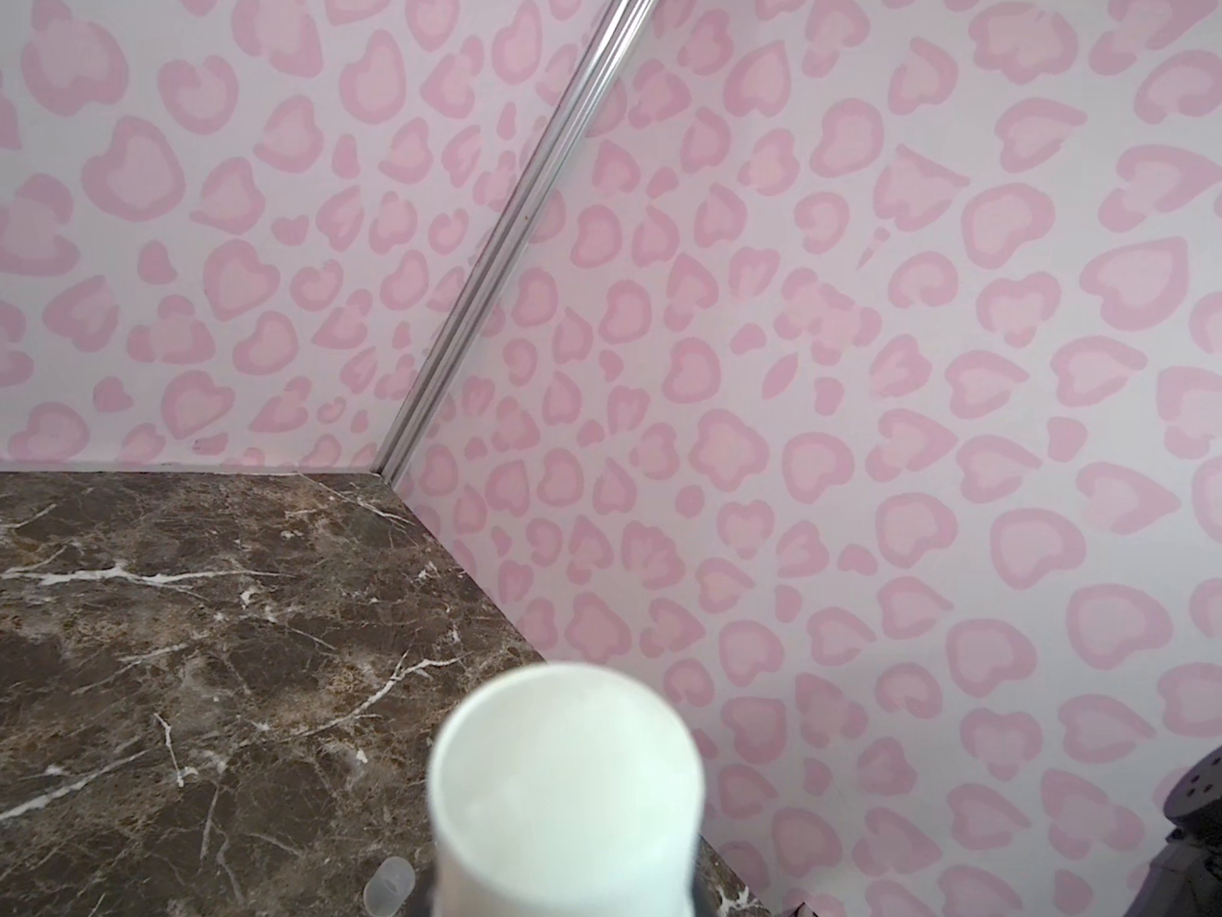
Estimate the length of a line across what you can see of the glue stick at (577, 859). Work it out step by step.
Actual span ≈ 2.3 cm
Edge pixels: (436, 859), (695, 859)
Apparent span = 695 - 436 = 259 px
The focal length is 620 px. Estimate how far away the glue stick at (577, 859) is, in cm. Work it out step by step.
Depth = focal length × actual span / apparent span = 620 × 2.3 / 259 = 5.5 cm
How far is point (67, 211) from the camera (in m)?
0.47
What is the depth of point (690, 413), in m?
0.72
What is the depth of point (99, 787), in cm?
36.4
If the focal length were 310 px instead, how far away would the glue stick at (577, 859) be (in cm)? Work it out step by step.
Depth = focal length × actual span / apparent span = 310 × 2.3 / 259 = 2.8 cm
